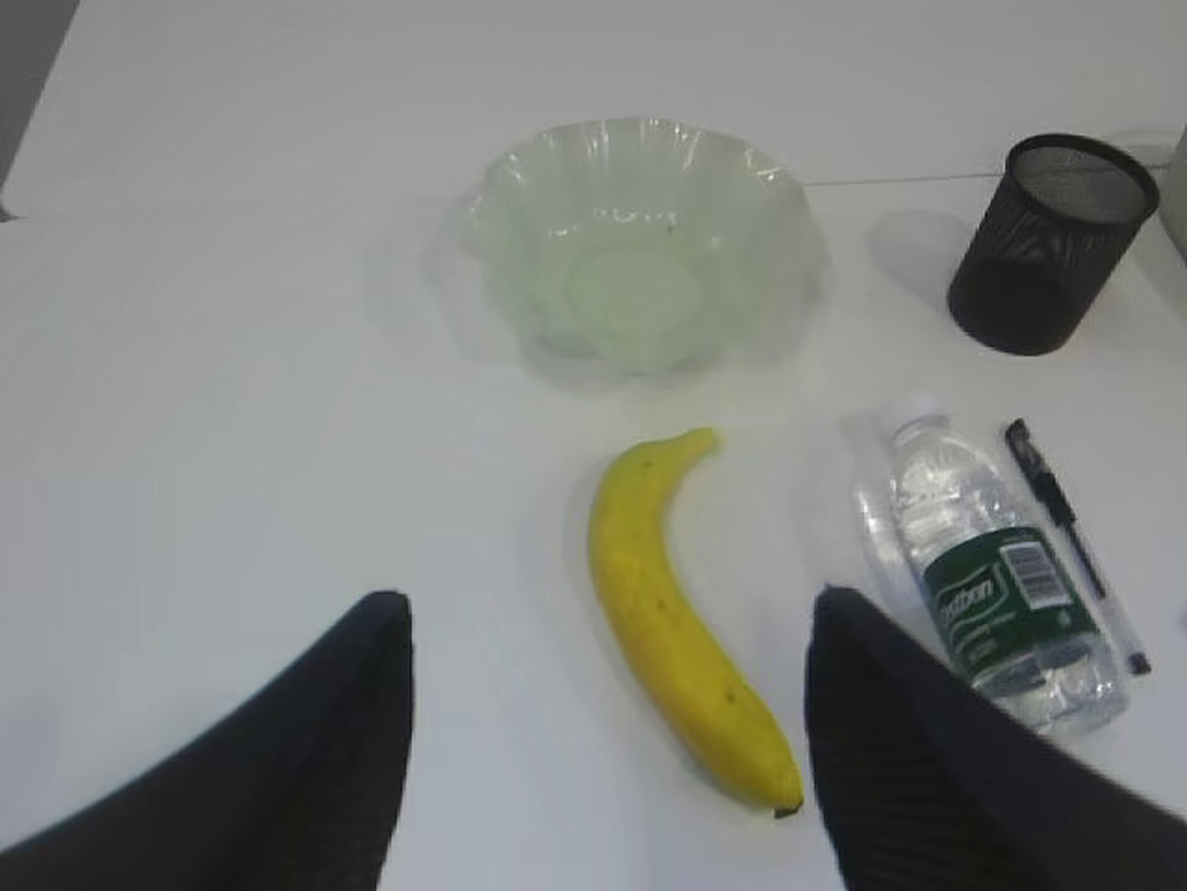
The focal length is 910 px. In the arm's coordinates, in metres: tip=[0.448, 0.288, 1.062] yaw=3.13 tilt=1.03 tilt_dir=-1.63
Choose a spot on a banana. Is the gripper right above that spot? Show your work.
Banana: pixel (679, 622)
Spot straight below the gripper: below the image
Error right in the image ≈ 0.057 m
Error up in the image ≈ 0.127 m
Image right, in the arm's axes = (cos(yaw), sin(yaw)) = (cos(3.13), sin(3.13)) = (-1.000, 0.012)
Image up, in the arm's axes = (-sin(yaw), cos(yaw)) = (-0.012, -1.000)
Move = error right × image right + error up × image up = 0.057 × (-1.000, 0.012) + 0.127 × (-0.012, -1.000) = (-0.059, -0.126) m
Target = tip + move = (0.448, 0.288) + (-0.059, -0.126) = (0.389, 0.162) m
Distance to move = √((-0.059)² + (-0.126)²) = 0.139 m
Lined up (within 0.02 m)? 0.139 ≥ 0.02, so no
